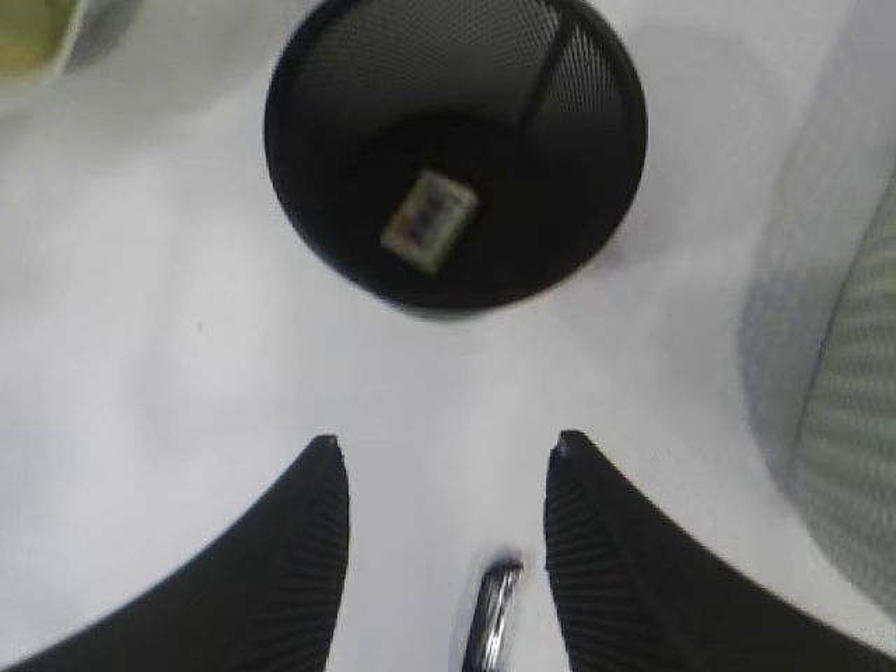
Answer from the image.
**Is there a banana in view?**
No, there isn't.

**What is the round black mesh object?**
It is an open mesh container, like a pen cup.

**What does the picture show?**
A wrist camera looks down past two black gripper fingers at a white surface with a black mesh container holding a small block-like item, a dark shiny slender object, and other partly visible items.

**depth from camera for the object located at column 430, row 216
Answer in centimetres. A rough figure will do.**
about 24 cm

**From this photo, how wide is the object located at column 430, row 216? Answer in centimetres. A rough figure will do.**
about 2 cm

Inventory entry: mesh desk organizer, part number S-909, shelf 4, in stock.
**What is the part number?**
The part number is S-909.

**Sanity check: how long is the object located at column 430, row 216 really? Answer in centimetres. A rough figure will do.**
about 3 cm

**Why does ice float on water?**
Ice floats because it is less dense than liquid water.

